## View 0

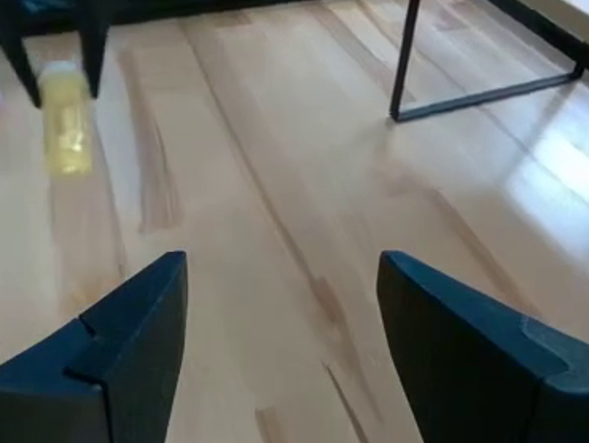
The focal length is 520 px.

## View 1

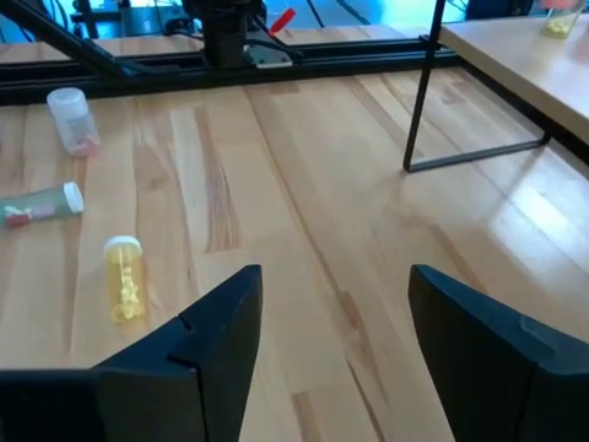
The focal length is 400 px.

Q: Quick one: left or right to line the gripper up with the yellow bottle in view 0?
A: left
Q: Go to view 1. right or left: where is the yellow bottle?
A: left
